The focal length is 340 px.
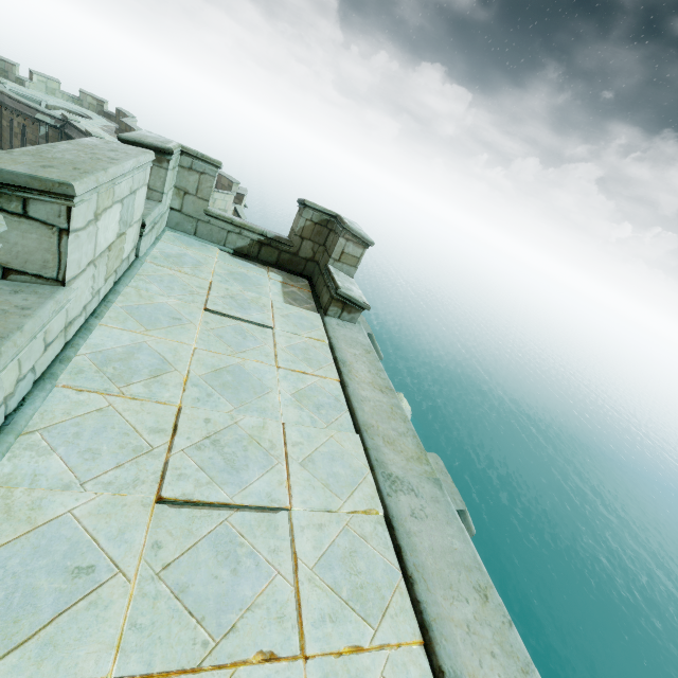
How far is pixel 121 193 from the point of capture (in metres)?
3.18

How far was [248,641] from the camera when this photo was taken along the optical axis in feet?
5.96

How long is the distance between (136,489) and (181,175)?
504 cm

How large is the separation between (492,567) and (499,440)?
3483 cm

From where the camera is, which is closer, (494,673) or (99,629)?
(99,629)

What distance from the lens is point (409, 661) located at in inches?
81.3

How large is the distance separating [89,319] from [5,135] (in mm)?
38462

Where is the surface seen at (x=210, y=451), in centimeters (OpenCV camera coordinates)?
(-100, 87, 262)

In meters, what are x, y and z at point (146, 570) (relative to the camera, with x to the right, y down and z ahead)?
(-1.07, 1.28, 1.88)

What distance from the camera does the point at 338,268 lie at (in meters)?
6.32

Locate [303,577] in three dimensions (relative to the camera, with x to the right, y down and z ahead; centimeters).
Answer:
(-23, 154, 218)

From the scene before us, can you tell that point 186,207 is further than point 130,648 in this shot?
Yes

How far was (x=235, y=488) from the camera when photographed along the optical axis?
2461mm

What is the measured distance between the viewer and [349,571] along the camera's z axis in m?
2.34

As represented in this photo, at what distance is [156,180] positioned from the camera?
4922 mm

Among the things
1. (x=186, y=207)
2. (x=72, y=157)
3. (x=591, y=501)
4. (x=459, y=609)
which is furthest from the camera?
(x=591, y=501)

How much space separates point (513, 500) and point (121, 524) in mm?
54519

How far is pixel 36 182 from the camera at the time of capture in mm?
2174

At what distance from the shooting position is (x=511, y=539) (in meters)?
41.9

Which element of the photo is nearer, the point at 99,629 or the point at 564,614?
the point at 99,629

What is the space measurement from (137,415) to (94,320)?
1231 mm

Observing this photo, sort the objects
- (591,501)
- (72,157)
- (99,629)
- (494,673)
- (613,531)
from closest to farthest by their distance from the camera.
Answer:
(99,629) < (494,673) < (72,157) < (613,531) < (591,501)

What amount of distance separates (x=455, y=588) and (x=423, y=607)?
37 cm
